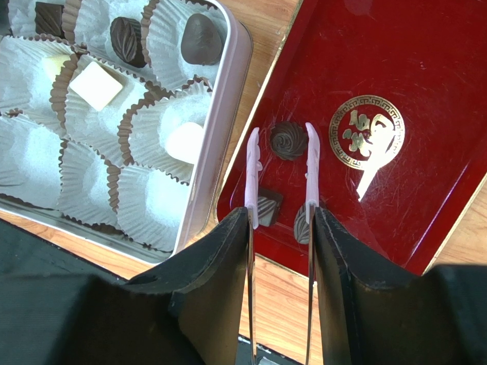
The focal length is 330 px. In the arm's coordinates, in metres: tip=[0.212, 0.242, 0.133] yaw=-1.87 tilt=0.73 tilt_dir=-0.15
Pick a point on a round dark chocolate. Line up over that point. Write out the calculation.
Round dark chocolate: pixel (289, 138)
Spot straight below the gripper: (299, 176)
Error right in the picture ≈ -0.006 m
Error up in the picture ≈ 0.030 m
Picture right, in the arm's axes = (cos(yaw), sin(yaw)) = (cos(-1.87), sin(-1.87)) = (-0.295, -0.956)
Picture up, in the arm's axes = (-sin(yaw), cos(yaw)) = (0.956, -0.295)
Move = error right × picture right + error up × picture up = -0.006 × (-0.295, -0.956) + 0.030 × (0.956, -0.295) = (0.030, -0.003) m
Target = tip + move = (0.212, 0.242) + (0.030, -0.003) = (0.242, 0.239) m
Length of the move = √(0.030² + (-0.003)²) = 0.030 m
Lined up already (within 0.02 m)? 0.030 ≥ 0.02, so no
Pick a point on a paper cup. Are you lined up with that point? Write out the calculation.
Paper cup: pixel (23, 145)
Spot straight below the gripper: (299, 176)
Error right in the picture ≈ -0.237 m
Error up in the picture ≈ 0.025 m
Picture right, in the arm's axes = (cos(yaw), sin(yaw)) = (cos(-1.87), sin(-1.87)) = (-0.295, -0.956)
Picture up, in the arm's axes = (-sin(yaw), cos(yaw)) = (0.956, -0.295)
Move = error right × picture right + error up × picture up = -0.237 × (-0.295, -0.956) + 0.025 × (0.956, -0.295) = (0.094, 0.219) m
Target = tip + move = (0.212, 0.242) + (0.094, 0.219) = (0.306, 0.461) m
Length of the move = √(0.094² + 0.219²) = 0.238 m
Lined up (within 0.02 m)? 0.238 ≥ 0.02, so no
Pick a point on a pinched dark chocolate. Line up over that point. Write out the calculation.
Pinched dark chocolate: pixel (124, 28)
Spot straight below the gripper: (299, 176)
Error right in the picture ≈ -0.127 m
Error up in the picture ≈ 0.112 m
Picture right, in the arm's axes = (cos(yaw), sin(yaw)) = (cos(-1.87), sin(-1.87)) = (-0.295, -0.956)
Picture up, in the arm's axes = (-sin(yaw), cos(yaw)) = (0.956, -0.295)
Move = error right × picture right + error up × picture up = -0.127 × (-0.295, -0.956) + 0.112 × (0.956, -0.295) = (0.145, 0.088) m
Target = tip + move = (0.212, 0.242) + (0.145, 0.088) = (0.357, 0.330) m
Length of the move = √(0.145² + 0.088²) = 0.170 m
Lined up already (within 0.02 m)? 0.170 ≥ 0.02, so no
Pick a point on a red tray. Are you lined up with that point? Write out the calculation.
Red tray: pixel (447, 57)
Spot straight below the gripper: (299, 176)
Error right in the picture ≈ 0.104 m
Error up in the picture ≈ 0.087 m
Picture right, in the arm's axes = (cos(yaw), sin(yaw)) = (cos(-1.87), sin(-1.87)) = (-0.295, -0.956)
Picture up, in the arm's axes = (-sin(yaw), cos(yaw)) = (0.956, -0.295)
Move = error right × picture right + error up × picture up = 0.104 × (-0.295, -0.956) + 0.087 × (0.956, -0.295) = (0.052, -0.125) m
Target = tip + move = (0.212, 0.242) + (0.052, -0.125) = (0.264, 0.117) m
Length of the move = √(0.052² + (-0.125)²) = 0.135 m
Lined up (within 0.02 m)? 0.135 ≥ 0.02, so no
